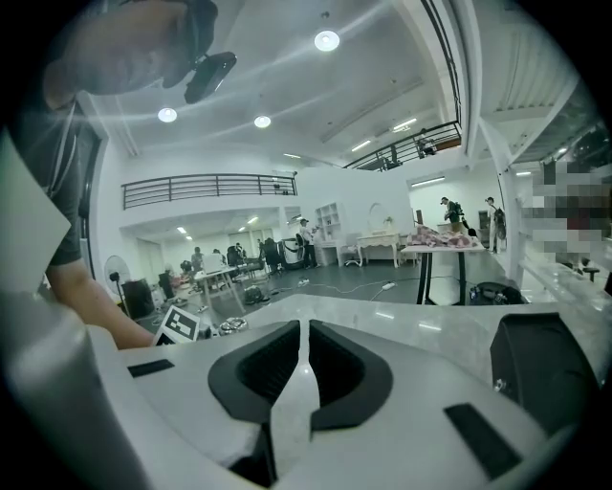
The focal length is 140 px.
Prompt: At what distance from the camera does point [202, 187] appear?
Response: 4.09 m

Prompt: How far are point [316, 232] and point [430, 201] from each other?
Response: 4.62 m

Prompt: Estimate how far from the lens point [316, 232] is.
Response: 5.21 m

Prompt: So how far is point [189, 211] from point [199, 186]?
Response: 0.98 m

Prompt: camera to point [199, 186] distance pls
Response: 4.02 m

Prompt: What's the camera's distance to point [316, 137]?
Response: 6.49 m

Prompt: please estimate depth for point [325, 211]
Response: 4.85 m

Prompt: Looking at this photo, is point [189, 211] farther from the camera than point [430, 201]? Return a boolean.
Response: false

